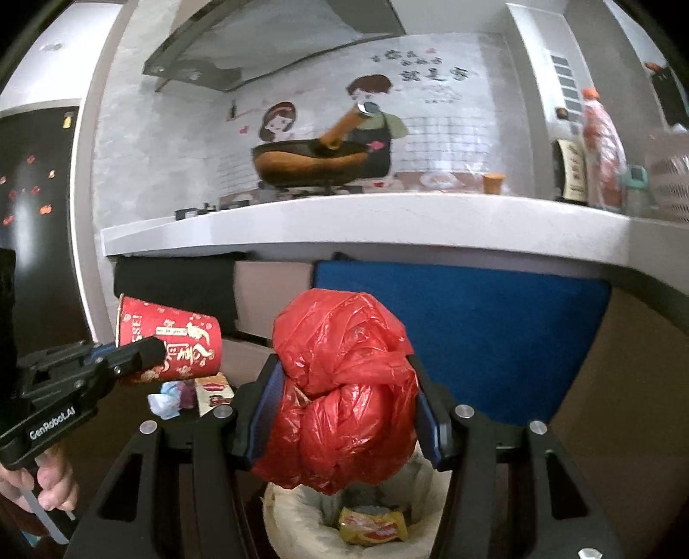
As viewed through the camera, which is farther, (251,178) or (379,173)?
(251,178)

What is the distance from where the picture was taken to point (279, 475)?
10.2 cm

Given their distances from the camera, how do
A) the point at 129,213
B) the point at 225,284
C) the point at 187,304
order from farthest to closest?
the point at 129,213 > the point at 187,304 > the point at 225,284

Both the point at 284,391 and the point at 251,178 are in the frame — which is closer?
the point at 284,391

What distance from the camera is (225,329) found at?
0.439 m

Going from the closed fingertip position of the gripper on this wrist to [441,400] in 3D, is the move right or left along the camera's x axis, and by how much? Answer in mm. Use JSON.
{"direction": "right", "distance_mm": 35}

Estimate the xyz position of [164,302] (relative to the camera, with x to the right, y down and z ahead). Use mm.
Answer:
(-407, 26, 507)

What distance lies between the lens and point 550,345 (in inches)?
8.97

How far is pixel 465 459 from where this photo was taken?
0.056 metres

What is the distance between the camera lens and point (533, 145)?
0.540m

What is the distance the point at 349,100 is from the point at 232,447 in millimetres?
1005

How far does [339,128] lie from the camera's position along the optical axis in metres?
0.393

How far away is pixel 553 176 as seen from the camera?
16.89 inches

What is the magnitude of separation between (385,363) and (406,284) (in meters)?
0.203

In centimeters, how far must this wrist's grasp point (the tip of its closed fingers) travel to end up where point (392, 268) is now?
18.3

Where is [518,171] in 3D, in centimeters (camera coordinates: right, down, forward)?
(53.6, -36.5, 61.4)

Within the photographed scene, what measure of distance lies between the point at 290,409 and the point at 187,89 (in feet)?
4.685

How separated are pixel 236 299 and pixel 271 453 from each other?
357mm

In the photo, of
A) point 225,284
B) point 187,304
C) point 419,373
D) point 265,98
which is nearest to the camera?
point 419,373

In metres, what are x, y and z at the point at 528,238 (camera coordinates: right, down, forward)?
(0.177, -0.051, 0.203)

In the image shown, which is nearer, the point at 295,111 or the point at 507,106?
the point at 507,106

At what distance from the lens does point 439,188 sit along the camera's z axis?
0.739 meters

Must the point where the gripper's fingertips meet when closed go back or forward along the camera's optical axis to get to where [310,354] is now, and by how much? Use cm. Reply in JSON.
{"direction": "back", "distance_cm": 2.2}

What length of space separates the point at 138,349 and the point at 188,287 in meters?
0.381

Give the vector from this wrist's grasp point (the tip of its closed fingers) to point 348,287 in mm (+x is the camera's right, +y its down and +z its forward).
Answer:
(6, -41, 189)

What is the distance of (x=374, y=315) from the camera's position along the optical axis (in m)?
0.116

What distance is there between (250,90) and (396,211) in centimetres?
116.1
